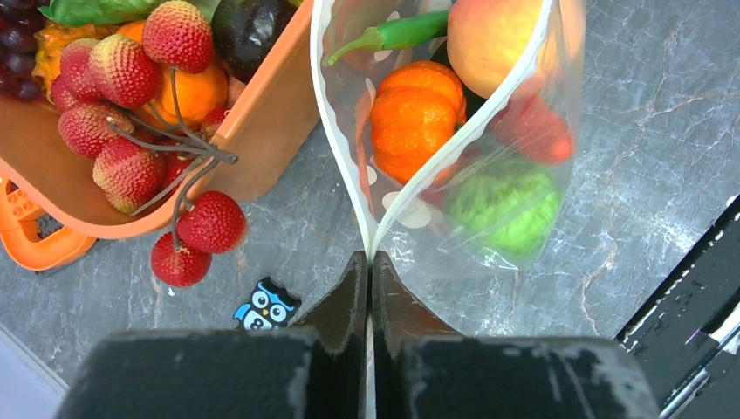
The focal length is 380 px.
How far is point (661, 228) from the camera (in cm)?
32.7
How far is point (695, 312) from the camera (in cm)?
32.4
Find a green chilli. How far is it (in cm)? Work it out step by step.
Position in the image: (393, 35)
Endpoints: (384, 22), (390, 49)
Size in pixels = sqrt((390 - 384)^2 + (49 - 22)^2) = 28 px
True size ≈ 1.4 cm
Depth = focal length * true size / size in pixels = 380 * 1.4 / 28 = 19.0 cm
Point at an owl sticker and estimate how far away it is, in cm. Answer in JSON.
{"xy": [267, 305], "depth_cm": 38.1}
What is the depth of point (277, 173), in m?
0.348
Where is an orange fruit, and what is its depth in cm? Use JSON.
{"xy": [417, 118], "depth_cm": 22.9}
